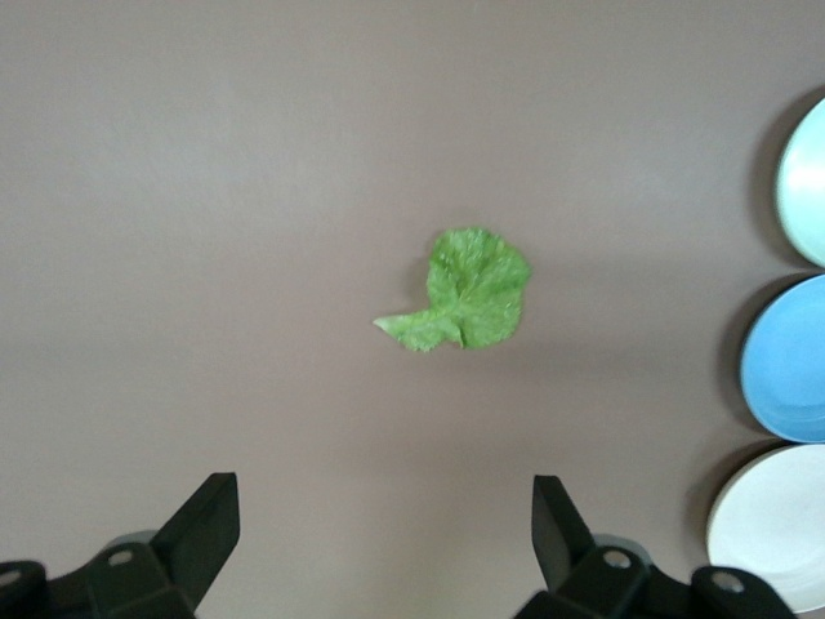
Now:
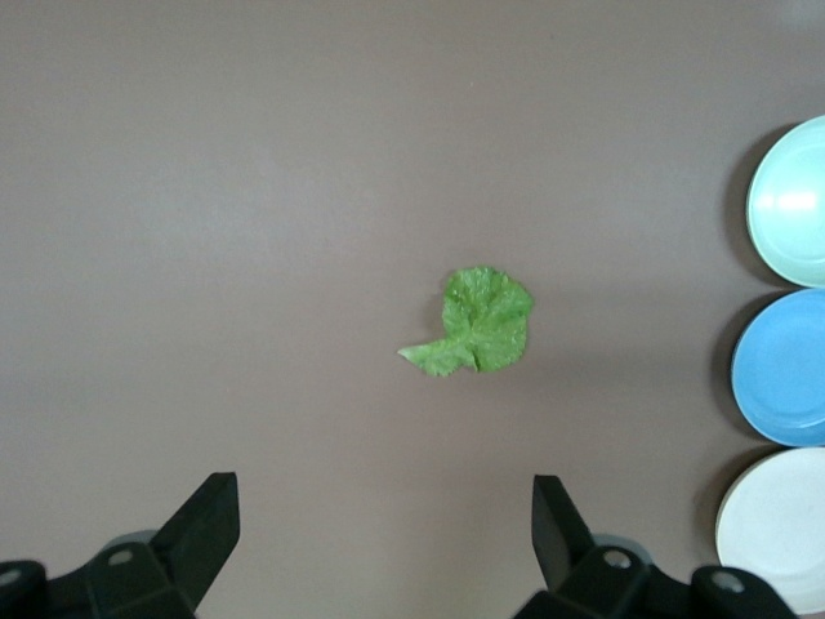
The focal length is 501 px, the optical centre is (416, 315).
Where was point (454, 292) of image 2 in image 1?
[441, 256]
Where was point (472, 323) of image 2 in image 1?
[460, 292]
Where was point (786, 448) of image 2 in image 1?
[790, 443]
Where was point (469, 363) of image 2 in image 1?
[455, 338]
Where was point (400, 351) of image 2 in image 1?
[376, 321]
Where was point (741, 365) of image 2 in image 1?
[752, 352]
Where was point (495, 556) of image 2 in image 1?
[471, 548]
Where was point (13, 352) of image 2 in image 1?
out of view
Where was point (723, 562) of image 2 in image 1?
[713, 560]
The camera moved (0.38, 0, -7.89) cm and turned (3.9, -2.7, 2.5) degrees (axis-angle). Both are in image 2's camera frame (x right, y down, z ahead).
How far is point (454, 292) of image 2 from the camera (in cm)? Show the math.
Match in image 1: (441, 256)
Lens distortion: small
With the camera's turn undone = (441, 256) rotated by (-3.9, 2.7, -2.5) degrees = (463, 289)
Shift in x = 463 − 454 = 9 px, too small to triangulate
Estimated depth ≈ 60.0 cm
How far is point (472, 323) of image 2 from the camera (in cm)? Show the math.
Match in image 1: (460, 292)
Lens distortion: small
With the camera's turn undone = (460, 292) rotated by (-3.9, 2.7, -2.5) degrees = (484, 324)
Shift in x = 484 − 472 = 12 px
Pixels from centre = 484 − 416 = 68 px
Depth = (focal length × move right − pixels from centre × move ahead) / shift = (501 × 0.38 − 68 × (-7.89)) / 12 = (190.38 − (-536.52)) / 12 = 726.9 / 12 = 60.6 cm
